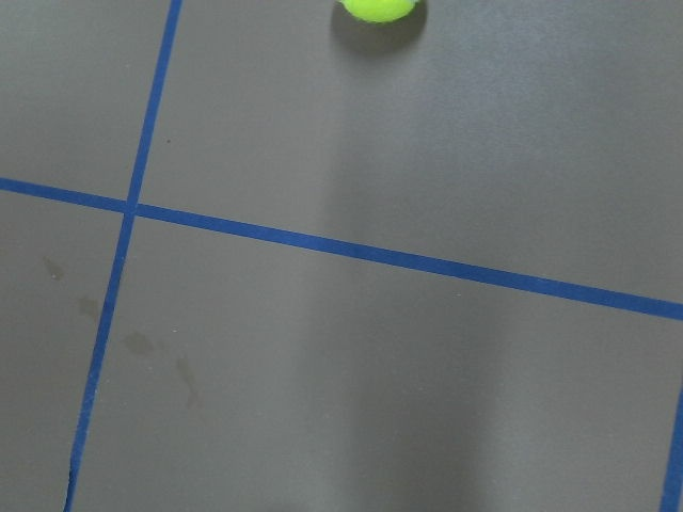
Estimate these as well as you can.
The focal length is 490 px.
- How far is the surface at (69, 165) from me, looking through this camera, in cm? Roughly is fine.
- 40 cm
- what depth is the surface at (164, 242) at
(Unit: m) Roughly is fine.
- 0.38 m
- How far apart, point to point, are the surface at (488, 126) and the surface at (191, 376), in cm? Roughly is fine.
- 28 cm
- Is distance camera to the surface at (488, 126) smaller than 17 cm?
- No
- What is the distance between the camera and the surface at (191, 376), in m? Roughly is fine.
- 0.37 m
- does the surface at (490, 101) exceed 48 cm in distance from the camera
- No
